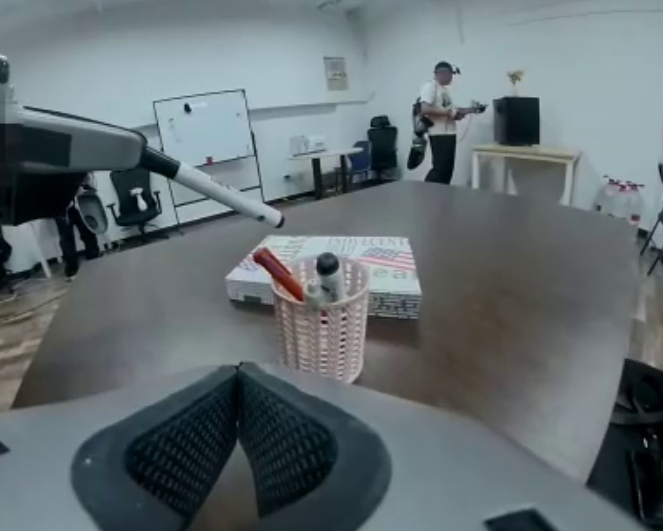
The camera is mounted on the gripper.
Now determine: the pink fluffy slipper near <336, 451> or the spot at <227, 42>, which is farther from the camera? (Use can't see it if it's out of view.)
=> can't see it
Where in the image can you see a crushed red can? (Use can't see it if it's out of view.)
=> can't see it
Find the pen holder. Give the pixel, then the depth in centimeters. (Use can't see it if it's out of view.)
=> <319, 321>, 20.0 cm
